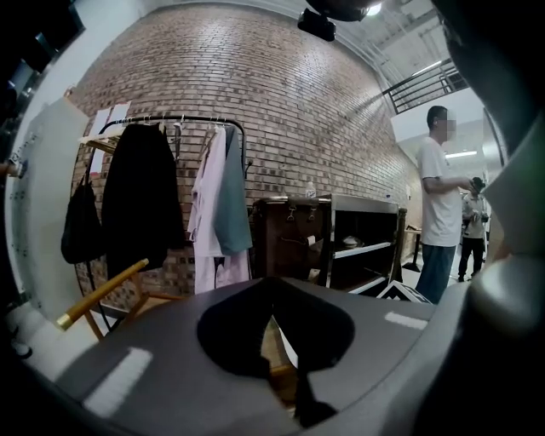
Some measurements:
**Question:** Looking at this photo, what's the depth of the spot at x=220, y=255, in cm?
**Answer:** Roughly 42.8 centimetres from the viewpoint.

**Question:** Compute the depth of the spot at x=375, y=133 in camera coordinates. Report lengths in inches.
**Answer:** Looks like 58.9 inches.

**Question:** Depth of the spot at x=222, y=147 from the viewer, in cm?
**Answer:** 43.3 centimetres, roughly.

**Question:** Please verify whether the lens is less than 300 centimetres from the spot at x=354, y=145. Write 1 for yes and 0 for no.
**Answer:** 1

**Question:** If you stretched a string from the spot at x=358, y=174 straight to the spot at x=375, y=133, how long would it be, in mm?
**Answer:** That's roughly 1035 millimetres.

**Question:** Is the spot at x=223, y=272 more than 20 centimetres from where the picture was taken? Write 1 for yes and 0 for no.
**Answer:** 1

